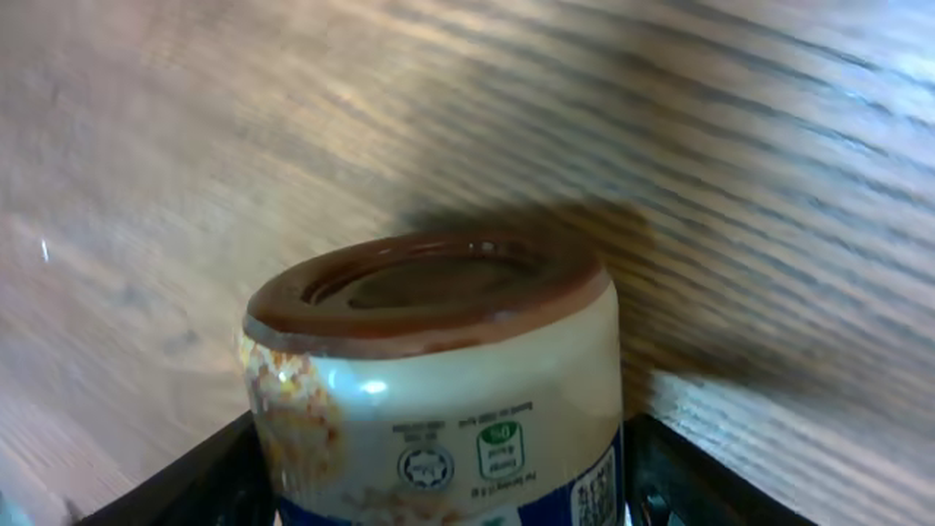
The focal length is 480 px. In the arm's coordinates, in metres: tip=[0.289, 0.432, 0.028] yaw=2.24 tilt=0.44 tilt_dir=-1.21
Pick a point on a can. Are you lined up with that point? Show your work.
Can: pixel (437, 382)
Going straight down, the gripper lands at: (517, 358)
Offset right in the picture ≈ 0.007 m (as if seen from straight overhead; perspective puts the point's pixel left of the landing spot)
Offset up in the picture ≈ 0.028 m (as if seen from straight overhead; perspective puts the point's pixel below the landing spot)
Picture right, in the arm's axes = (cos(yaw), sin(yaw)) = (cos(2.24), sin(2.24)) = (-0.620, 0.784)
Picture up, in the arm's axes = (-sin(yaw), cos(yaw)) = (-0.784, -0.620)
Move = offset right × picture right + offset up × picture up = 0.007 × (-0.620, 0.784) + 0.028 × (-0.784, -0.620) = (-0.026, -0.012) m
Goal = tip + move = (0.289, 0.432) + (-0.026, -0.012) = (0.263, 0.420) m
Length of the move = √((-0.026)² + (-0.012)²) = 0.029 m
Lined up (within 0.02 m)? 0.029 ≥ 0.02, so no
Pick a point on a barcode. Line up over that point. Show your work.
Barcode: pixel (598, 482)
Going straight down, the gripper lands at: (517, 358)
Offset right in the picture ≈ 0.027 m
Offset up in the picture ≈ 0.005 m (as if seen from straight overhead; perspective puts the point's pixel below the landing spot)
Picture right, in the arm's axes = (cos(yaw), sin(yaw)) = (cos(2.24), sin(2.24)) = (-0.620, 0.784)
Picture up, in the arm's axes = (-sin(yaw), cos(yaw)) = (-0.784, -0.620)
Move = offset right × picture right + offset up × picture up = 0.027 × (-0.620, 0.784) + 0.005 × (-0.784, -0.620) = (-0.021, 0.018) m
Goal = tip + move = (0.289, 0.432) + (-0.021, 0.018) = (0.268, 0.450) m
Length of the move = √((-0.021)² + 0.018²) = 0.028 m
Already lined up (within 0.02 m)? 0.028 ≥ 0.02, so no
